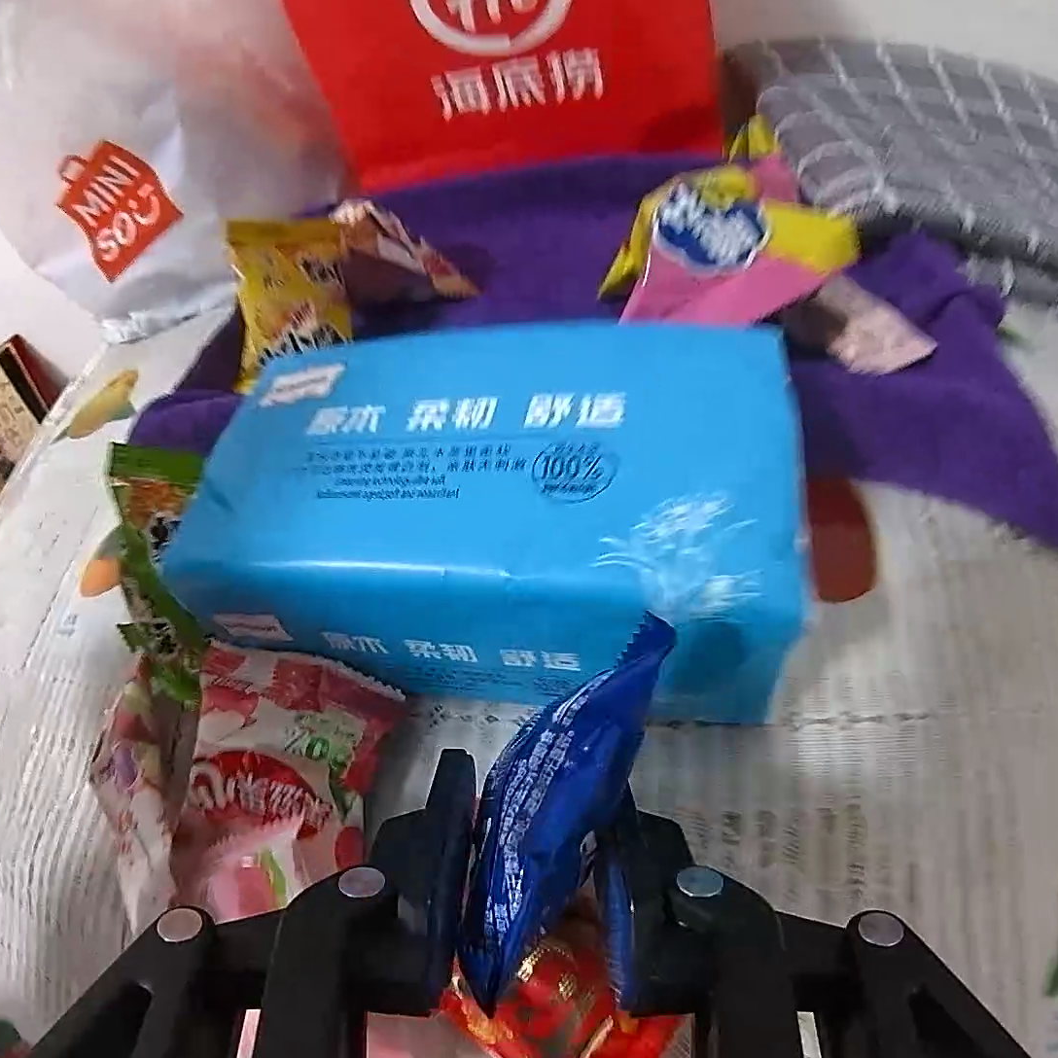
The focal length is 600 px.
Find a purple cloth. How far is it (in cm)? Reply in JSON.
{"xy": [953, 425], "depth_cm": 14.1}
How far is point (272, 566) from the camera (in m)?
0.12
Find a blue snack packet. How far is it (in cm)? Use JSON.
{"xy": [558, 780], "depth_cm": 9.0}
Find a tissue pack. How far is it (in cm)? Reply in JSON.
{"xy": [450, 512], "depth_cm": 11.7}
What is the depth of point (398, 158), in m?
0.28
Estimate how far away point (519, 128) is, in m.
0.26
